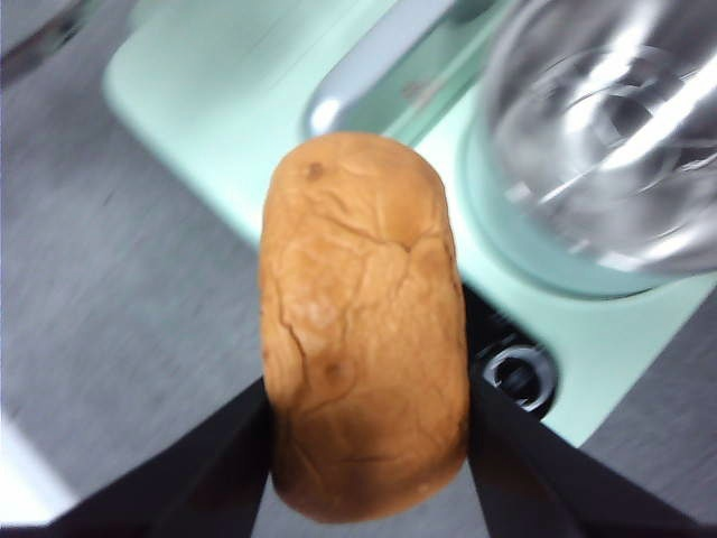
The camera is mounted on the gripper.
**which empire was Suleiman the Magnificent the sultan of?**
The Ottoman Empire

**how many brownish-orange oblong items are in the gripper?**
Just one

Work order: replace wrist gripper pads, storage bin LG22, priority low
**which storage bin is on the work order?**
LG22

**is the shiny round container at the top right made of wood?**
No, it looks like shiny metal.

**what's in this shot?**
A brownish-orange, wrinkled oblong item sits between dark gripper fingers, above a pale green unit with a shiny metal container on a grey surface.

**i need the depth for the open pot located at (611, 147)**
26.9 centimeters

